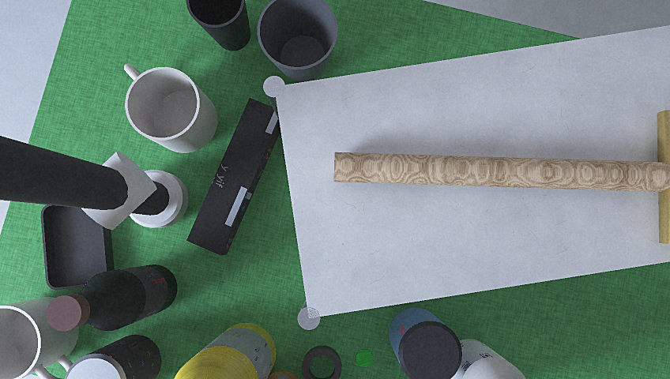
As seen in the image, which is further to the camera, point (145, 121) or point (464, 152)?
point (145, 121)

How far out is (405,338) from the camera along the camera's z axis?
0.58 meters

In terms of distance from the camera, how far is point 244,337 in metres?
0.61

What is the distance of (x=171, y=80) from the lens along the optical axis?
0.67m

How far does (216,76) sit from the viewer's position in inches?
28.61

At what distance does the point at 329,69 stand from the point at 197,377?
41.6cm

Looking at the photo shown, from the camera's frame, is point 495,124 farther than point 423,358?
No

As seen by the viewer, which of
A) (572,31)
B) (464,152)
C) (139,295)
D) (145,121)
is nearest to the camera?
(464,152)

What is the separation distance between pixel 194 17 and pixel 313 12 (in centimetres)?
13.8

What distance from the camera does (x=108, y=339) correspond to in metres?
0.70

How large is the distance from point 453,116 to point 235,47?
347 millimetres

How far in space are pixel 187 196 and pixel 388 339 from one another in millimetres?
309

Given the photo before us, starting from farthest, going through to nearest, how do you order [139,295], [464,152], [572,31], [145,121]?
1. [572,31]
2. [145,121]
3. [139,295]
4. [464,152]

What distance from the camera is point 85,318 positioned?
0.48 meters

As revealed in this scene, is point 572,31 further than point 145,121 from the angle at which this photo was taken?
Yes

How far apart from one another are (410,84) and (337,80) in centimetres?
6.3

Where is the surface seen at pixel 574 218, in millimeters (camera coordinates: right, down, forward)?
(204, 25, 476)

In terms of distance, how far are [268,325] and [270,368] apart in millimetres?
66

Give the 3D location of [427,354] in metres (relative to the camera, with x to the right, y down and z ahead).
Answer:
(0.096, 0.170, 0.575)

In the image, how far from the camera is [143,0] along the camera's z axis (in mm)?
736

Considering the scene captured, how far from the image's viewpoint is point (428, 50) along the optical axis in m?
0.73

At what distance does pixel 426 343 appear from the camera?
0.58 m

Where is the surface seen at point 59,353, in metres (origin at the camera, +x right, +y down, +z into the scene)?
(-0.326, 0.194, 0.662)
